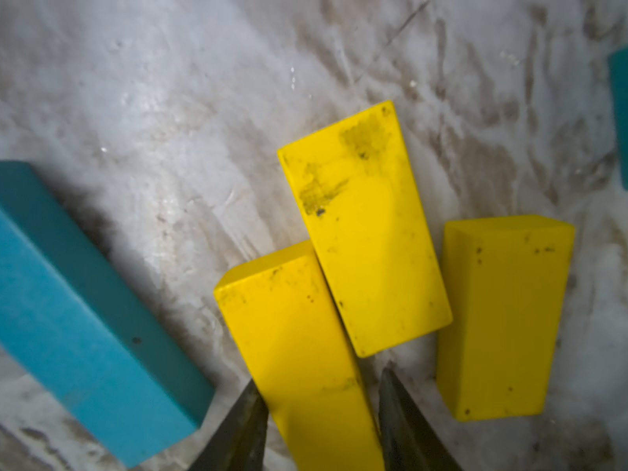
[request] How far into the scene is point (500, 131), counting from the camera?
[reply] 76 mm.
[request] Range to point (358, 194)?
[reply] 66 mm.
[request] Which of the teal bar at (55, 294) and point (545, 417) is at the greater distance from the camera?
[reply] Point (545, 417).
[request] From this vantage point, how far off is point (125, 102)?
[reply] 74 mm.
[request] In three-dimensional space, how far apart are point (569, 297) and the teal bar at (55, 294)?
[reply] 159 mm.
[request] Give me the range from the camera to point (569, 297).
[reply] 90 mm.
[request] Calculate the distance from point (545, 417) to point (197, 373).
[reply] 137 mm.
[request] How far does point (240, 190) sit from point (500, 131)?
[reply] 79 mm.
